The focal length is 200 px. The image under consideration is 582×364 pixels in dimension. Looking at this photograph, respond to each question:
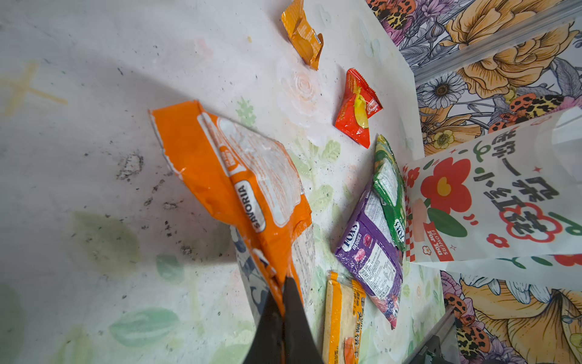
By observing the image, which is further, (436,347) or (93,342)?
(436,347)

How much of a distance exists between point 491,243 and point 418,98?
2.108ft

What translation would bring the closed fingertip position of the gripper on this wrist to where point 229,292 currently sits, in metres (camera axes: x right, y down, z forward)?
(-0.043, 0.034, 0.063)

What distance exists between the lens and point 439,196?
33.8 cm

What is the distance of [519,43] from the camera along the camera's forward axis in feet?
1.934

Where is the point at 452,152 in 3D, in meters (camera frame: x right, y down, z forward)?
(0.283, -0.038, 0.345)

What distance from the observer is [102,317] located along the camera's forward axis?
11.0cm

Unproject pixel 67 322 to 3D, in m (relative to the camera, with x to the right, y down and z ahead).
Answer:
(-0.108, 0.069, 0.102)

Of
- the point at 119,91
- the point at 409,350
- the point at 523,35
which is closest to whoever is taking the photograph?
the point at 119,91

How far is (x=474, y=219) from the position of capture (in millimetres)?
296

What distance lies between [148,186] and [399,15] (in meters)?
0.720

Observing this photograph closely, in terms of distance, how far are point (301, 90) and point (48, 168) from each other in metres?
0.231

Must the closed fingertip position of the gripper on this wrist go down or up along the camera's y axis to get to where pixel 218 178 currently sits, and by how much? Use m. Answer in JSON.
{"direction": "up", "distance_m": 0.050}

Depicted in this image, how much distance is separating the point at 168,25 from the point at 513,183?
0.417 m

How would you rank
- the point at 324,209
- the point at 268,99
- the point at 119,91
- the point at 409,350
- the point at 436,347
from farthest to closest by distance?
1. the point at 436,347
2. the point at 409,350
3. the point at 324,209
4. the point at 268,99
5. the point at 119,91

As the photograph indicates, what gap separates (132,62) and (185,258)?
0.130 metres

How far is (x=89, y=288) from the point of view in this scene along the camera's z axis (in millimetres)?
108

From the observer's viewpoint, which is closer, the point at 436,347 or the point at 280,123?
the point at 280,123

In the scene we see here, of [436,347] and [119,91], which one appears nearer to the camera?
[119,91]

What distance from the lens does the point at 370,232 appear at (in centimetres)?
27.8

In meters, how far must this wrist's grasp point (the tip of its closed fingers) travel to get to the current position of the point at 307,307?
0.142

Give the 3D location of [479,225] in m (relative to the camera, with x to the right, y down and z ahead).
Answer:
(0.279, 0.066, 0.292)

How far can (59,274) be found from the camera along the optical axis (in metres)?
0.102

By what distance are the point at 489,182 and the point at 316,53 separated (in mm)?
290

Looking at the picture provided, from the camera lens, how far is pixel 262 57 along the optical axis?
0.220 m

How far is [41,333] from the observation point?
0.096 m

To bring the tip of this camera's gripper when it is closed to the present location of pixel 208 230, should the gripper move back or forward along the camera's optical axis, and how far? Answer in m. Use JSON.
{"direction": "forward", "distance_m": 0.059}
